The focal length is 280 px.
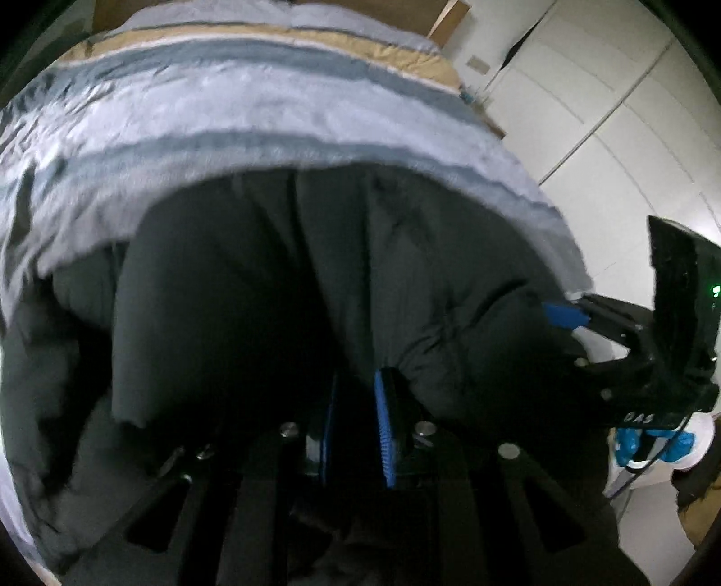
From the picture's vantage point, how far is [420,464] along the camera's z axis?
65 millimetres

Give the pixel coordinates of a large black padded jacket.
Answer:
[280,280]

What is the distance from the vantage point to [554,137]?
100.5cm

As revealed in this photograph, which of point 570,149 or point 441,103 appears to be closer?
point 441,103

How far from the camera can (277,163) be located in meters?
0.283

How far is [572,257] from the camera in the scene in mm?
526

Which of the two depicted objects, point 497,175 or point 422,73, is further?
point 422,73

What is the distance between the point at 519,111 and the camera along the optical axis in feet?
3.781

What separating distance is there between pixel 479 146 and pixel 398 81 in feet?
1.119

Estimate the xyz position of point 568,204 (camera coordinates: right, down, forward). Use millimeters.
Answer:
(1069, -502, 1041)

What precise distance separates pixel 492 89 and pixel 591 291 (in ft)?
5.310

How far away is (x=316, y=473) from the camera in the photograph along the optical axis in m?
0.062

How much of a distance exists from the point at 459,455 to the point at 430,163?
0.443m

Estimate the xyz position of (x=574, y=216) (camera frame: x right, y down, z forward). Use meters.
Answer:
(1.082, -0.437, 1.027)

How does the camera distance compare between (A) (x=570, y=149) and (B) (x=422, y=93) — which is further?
(A) (x=570, y=149)

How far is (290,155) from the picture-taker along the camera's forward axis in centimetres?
29.8

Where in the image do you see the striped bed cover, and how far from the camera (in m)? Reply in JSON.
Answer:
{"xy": [253, 104], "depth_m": 0.327}

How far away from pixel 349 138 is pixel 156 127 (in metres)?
0.285

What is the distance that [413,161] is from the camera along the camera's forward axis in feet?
1.268
